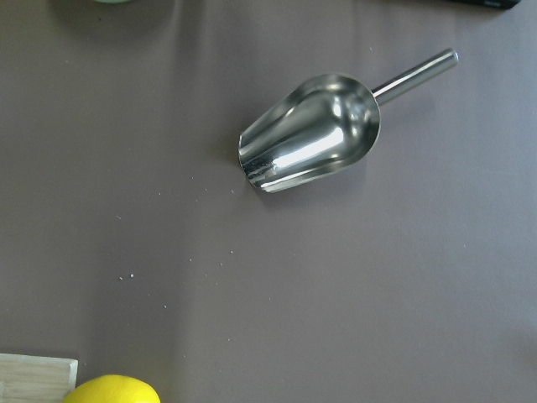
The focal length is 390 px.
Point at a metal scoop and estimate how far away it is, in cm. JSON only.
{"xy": [323, 126], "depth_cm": 39.6}
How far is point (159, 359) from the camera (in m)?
0.38
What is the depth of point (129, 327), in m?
0.39
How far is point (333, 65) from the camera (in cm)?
43.6
